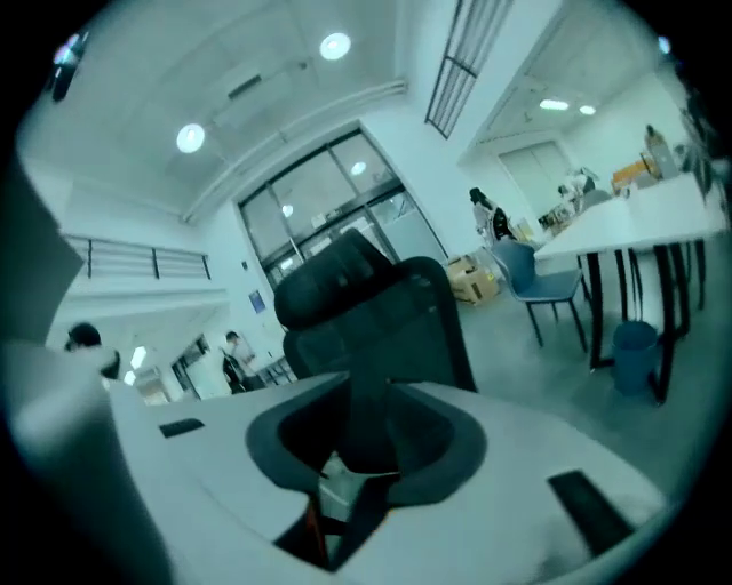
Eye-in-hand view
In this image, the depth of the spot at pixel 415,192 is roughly 3.04 metres.
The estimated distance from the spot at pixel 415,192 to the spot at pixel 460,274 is 1.83 metres.
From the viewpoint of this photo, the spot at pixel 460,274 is 2.48 metres away.
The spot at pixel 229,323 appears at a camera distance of 3.39 metres.
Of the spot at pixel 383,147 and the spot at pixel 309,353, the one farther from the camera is the spot at pixel 383,147.
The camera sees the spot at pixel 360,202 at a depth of 3.36 metres.
